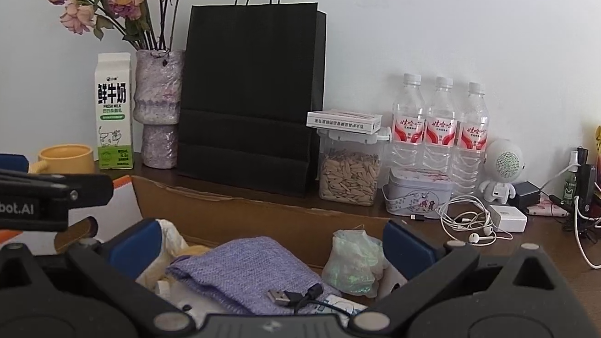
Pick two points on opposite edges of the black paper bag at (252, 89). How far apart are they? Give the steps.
Actual size ≈ 31.9 cm
Opposite edges: (244, 187), (260, 5)
Size in the image = sqrt((260 - 244)^2 + (187 - 5)^2) = 183 px
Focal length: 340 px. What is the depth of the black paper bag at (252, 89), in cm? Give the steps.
Depth = focal length * actual size / size in the image = 340 * 31.9 / 183 = 59.3 cm
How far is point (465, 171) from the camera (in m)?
0.541
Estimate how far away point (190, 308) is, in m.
0.192
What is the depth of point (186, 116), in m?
0.622
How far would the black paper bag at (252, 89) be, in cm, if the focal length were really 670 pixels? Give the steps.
Depth = focal length * actual size / size in the image = 670 * 31.9 / 183 = 116.8 cm
